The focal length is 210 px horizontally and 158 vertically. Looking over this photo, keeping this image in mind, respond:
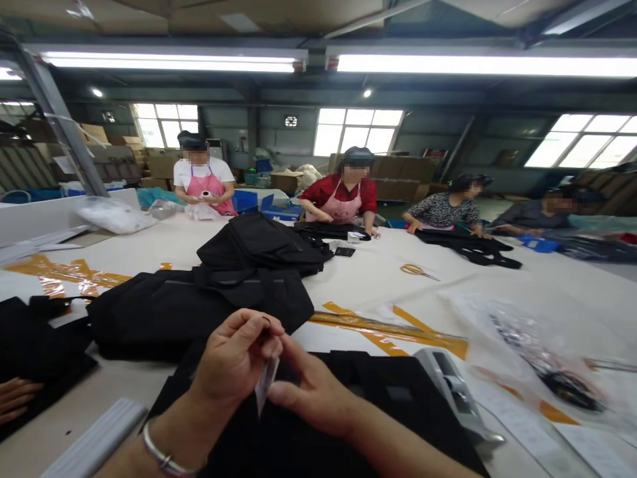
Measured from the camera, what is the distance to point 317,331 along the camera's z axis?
65.7cm

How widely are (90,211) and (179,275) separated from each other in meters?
1.21

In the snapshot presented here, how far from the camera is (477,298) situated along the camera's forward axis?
0.95 m

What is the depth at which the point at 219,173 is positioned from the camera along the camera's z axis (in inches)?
59.09

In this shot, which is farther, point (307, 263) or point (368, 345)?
point (307, 263)

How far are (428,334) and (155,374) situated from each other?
0.82m

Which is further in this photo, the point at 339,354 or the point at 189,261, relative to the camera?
the point at 189,261

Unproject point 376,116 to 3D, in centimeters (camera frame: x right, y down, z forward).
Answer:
(188.4, -555.6, 743.9)

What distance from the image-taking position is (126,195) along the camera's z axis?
1.34 metres

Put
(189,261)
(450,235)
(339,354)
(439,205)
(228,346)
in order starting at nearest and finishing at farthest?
1. (228,346)
2. (339,354)
3. (189,261)
4. (450,235)
5. (439,205)

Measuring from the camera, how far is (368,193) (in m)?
1.53

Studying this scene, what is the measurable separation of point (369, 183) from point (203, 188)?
1244mm

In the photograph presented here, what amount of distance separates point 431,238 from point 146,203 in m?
3.89

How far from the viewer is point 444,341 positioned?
75.7 centimetres

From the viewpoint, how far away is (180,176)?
58.10 inches

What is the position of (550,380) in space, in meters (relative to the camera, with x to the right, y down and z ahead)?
(0.647, 0.535, 0.691)

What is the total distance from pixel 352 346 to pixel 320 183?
1.27m

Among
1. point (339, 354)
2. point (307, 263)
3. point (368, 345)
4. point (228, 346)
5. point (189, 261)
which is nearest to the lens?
point (228, 346)

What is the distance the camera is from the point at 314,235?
4.444ft

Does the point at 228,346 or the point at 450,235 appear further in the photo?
the point at 450,235

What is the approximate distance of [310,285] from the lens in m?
0.93

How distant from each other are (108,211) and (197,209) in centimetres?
55.4

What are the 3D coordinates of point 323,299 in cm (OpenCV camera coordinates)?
(1.0, 32.0, 83.2)
